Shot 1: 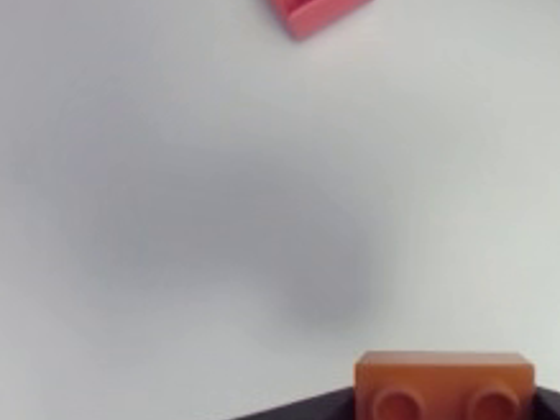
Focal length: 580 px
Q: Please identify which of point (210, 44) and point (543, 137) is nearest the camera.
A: Point (543, 137).
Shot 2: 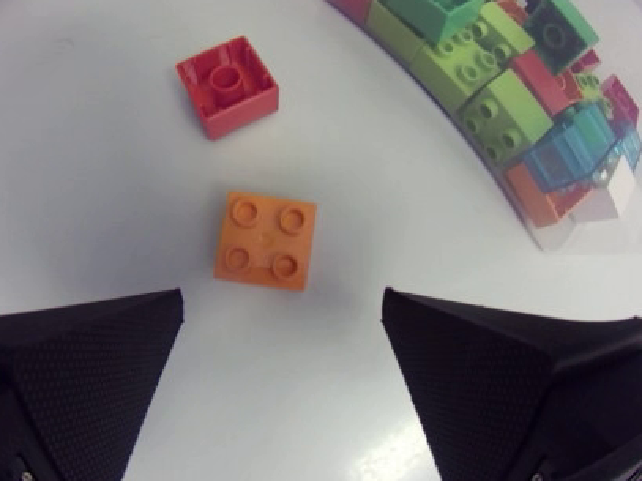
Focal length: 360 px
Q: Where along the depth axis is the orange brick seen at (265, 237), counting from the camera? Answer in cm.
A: 12.1 centimetres.
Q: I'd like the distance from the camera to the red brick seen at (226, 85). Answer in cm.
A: 13.5 centimetres.
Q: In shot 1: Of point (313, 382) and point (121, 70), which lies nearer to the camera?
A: Point (313, 382).
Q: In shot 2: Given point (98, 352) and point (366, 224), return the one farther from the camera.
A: Point (366, 224).
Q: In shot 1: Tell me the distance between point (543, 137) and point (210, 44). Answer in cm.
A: 12.1 centimetres.
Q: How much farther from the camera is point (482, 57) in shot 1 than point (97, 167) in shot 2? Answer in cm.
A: 4.9 centimetres.
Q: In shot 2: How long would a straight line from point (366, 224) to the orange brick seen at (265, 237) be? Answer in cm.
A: 4.6 centimetres.
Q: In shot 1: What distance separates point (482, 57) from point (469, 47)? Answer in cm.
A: 0.6 centimetres.
